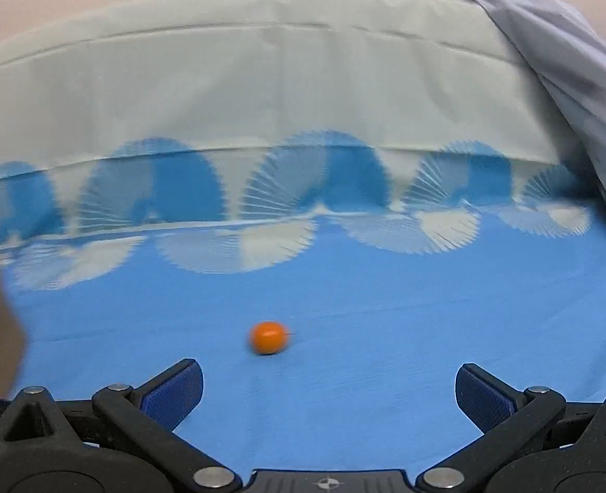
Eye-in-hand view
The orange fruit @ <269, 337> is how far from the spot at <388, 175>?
~41.1 centimeters
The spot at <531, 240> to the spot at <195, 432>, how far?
About 60.0 centimeters apart.
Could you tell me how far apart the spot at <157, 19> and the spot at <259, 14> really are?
About 17.6 centimeters, straight-line.
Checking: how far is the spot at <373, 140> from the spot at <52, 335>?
Straight line: 59.0 centimeters.
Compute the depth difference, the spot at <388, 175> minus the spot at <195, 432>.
My estimate is 37.4 centimeters.
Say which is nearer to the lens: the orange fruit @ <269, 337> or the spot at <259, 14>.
The orange fruit @ <269, 337> is closer.
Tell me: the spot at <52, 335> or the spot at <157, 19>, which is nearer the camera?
The spot at <52, 335> is closer.
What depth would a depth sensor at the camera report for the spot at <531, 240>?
That's 59.9 centimeters.
